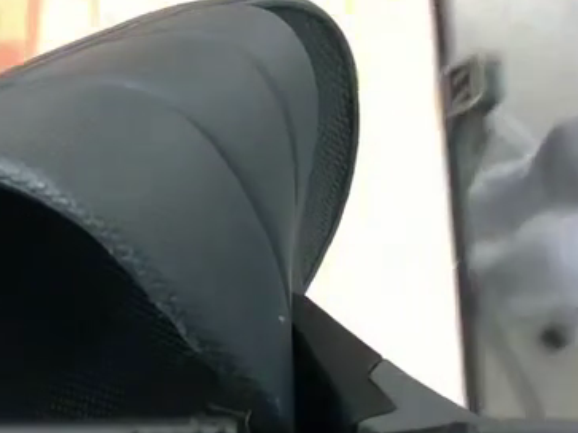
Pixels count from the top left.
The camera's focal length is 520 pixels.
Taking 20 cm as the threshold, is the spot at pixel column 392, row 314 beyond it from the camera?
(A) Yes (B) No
A
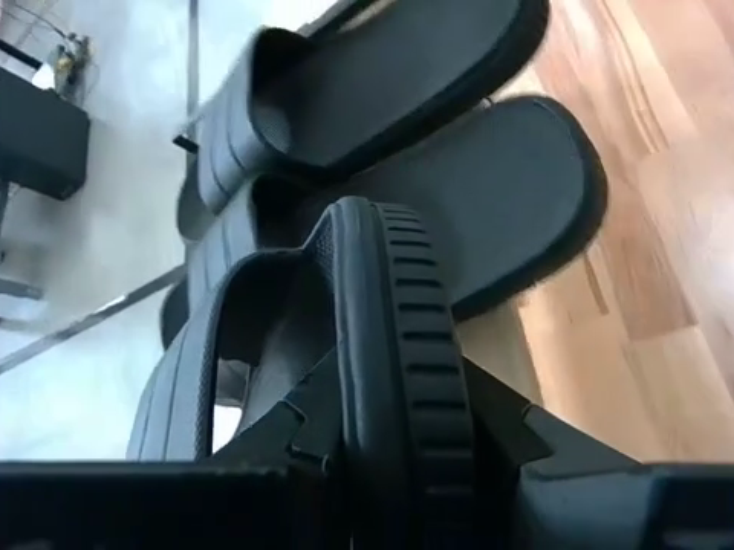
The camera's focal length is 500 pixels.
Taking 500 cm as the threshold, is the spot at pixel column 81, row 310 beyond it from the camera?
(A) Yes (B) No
B
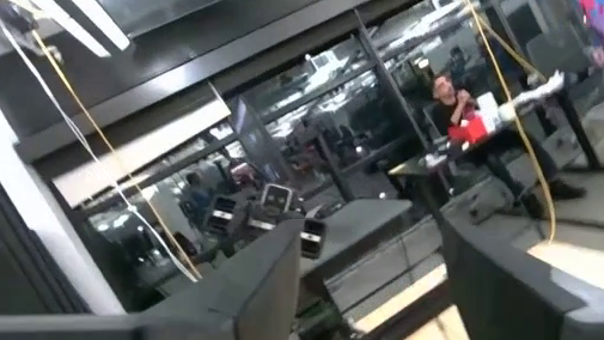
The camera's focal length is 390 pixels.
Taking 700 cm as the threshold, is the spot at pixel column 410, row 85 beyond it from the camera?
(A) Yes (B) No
B
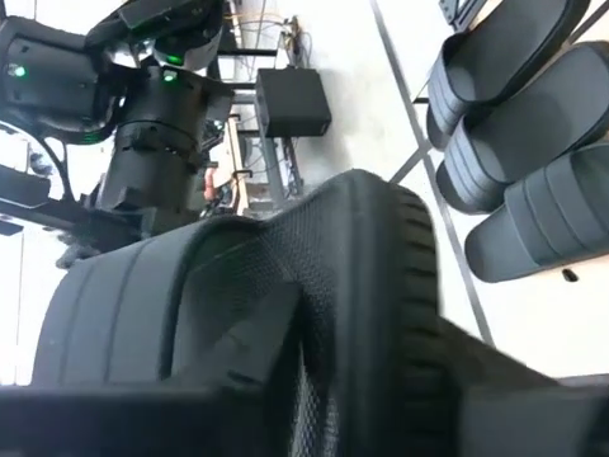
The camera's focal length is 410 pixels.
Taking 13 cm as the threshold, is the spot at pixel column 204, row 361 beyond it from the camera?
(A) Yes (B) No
B
